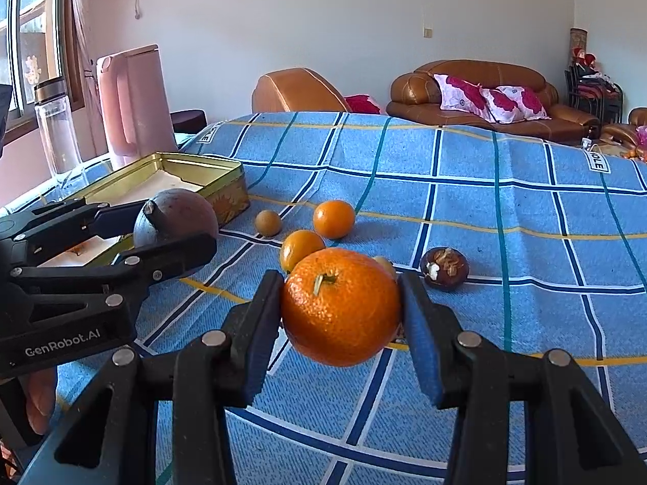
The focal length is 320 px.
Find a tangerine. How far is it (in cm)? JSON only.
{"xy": [339, 298], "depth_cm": 9.5}
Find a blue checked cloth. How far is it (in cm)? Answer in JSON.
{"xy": [564, 282], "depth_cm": 21.1}
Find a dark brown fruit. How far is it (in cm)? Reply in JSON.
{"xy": [174, 212], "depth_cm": 14.6}
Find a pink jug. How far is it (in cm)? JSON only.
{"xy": [131, 83], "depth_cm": 40.4}
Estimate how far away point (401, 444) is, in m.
0.12
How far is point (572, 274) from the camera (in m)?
0.22
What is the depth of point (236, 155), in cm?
48.1
